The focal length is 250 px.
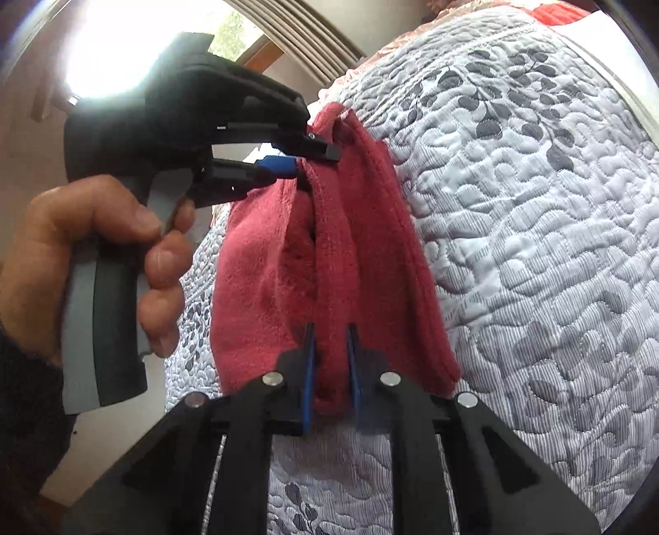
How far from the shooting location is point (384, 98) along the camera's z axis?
23.7 centimetres

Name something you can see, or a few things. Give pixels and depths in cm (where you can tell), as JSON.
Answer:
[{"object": "bright window", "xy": [107, 54]}, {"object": "cover", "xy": [536, 247], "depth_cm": 11.7}]

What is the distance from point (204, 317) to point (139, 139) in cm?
43.8

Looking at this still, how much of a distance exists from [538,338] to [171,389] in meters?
0.60

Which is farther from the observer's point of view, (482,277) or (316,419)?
(316,419)

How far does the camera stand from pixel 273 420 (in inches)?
2.53

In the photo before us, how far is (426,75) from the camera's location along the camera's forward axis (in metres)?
0.20

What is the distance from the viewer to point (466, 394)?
0.225 feet

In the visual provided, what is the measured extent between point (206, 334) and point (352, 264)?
0.38m

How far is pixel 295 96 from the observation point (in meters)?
0.11

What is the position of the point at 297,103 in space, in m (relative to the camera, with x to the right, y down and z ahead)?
(-0.018, -0.087, 0.110)

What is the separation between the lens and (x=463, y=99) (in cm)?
16.4

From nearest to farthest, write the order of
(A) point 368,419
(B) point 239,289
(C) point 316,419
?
(A) point 368,419 < (C) point 316,419 < (B) point 239,289

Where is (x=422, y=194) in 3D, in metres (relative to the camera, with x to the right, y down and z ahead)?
(0.071, -0.059, 0.182)

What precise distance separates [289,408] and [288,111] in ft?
0.42

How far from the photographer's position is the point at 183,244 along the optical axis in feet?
0.28

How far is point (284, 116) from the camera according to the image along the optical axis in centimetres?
11.0

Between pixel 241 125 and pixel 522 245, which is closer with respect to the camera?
pixel 241 125
